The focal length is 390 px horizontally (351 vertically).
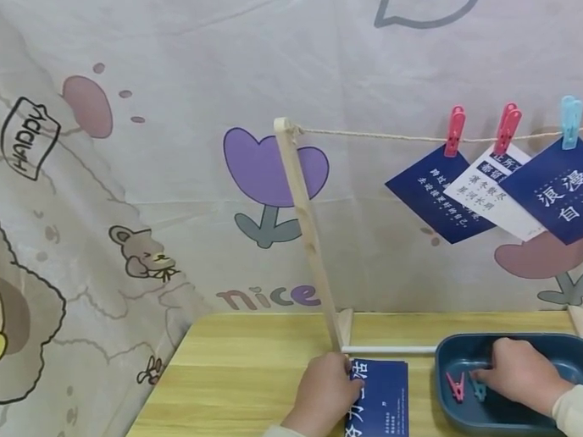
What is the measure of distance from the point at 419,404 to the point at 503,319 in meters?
0.23

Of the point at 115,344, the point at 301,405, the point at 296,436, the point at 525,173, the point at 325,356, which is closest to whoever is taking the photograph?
the point at 525,173

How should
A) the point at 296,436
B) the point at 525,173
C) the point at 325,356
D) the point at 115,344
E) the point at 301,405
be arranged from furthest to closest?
the point at 115,344
the point at 325,356
the point at 301,405
the point at 296,436
the point at 525,173

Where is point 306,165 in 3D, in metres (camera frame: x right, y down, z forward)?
(0.021, -0.080, 0.548)

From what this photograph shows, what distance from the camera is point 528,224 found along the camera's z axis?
0.45 m

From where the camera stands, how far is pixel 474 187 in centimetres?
43.2

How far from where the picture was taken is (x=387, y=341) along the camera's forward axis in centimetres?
67.3

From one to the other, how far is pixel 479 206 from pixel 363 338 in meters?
0.37

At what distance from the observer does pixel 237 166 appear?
57.7 centimetres

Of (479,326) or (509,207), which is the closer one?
(509,207)

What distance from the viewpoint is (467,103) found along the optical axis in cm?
43.4

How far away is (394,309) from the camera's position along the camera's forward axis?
739 millimetres

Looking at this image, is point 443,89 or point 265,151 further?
point 265,151

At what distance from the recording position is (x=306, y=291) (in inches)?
29.23

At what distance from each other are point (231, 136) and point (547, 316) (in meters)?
0.62

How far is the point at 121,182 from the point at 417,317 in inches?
21.70

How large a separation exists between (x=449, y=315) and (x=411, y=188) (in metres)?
0.38

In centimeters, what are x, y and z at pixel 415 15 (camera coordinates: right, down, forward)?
(12.3, -22.3, 39.3)

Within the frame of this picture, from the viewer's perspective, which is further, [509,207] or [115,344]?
[115,344]

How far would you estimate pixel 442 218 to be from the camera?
0.47 m

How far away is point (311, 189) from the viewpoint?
0.57 m

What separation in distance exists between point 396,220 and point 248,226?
0.774ft

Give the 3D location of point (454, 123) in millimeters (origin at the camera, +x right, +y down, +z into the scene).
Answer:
(166, -109, 391)
